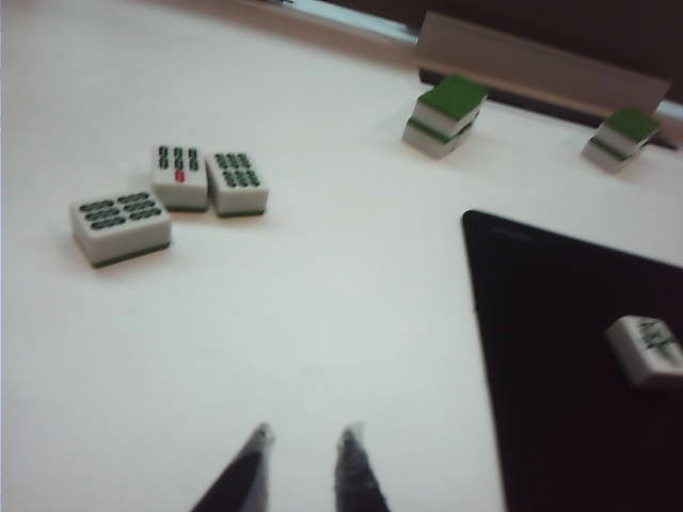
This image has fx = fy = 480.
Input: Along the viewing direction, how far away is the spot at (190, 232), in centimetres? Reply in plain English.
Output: 29.9 cm or so.
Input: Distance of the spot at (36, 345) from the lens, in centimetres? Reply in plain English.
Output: Roughly 22.1 cm from the viewpoint.
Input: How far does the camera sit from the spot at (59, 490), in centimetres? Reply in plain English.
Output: Estimated at 18.2 cm.
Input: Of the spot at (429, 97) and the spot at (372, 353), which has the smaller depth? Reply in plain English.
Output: The spot at (372, 353) is the nearer one.
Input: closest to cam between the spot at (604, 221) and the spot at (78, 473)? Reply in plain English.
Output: Looks like the spot at (78, 473).
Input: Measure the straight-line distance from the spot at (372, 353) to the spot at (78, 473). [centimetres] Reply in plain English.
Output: About 14.6 cm apart.
